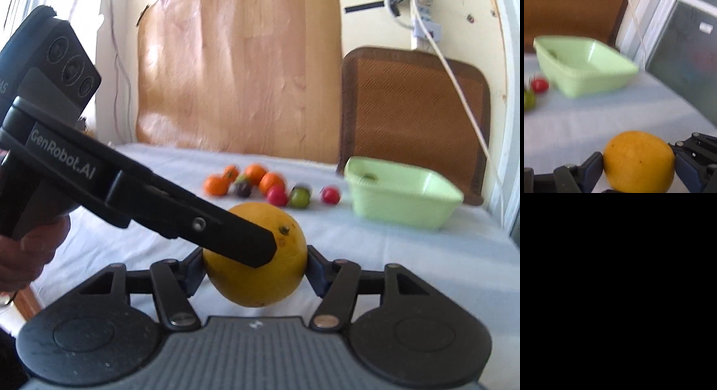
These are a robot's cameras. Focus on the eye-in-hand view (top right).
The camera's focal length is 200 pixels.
From the lens, the large yellow-orange citrus fruit seen at x=639, y=163 is about thirteen centimetres away.
The image puts the white-clothed table seen at x=555, y=139 at a depth of twenty-four centimetres.
Taking depth into account, the spot at x=614, y=28 and the large yellow-orange citrus fruit seen at x=639, y=163 are sixty centimetres apart.
Between the spot at x=677, y=68 and the white-clothed table seen at x=555, y=139, the distance is forty-seven centimetres.
The camera is separated from the light green basket seen at x=585, y=66 by forty-six centimetres.
distance from the spot at x=668, y=120 to the light green basket seen at x=585, y=66 is roughly twenty-two centimetres
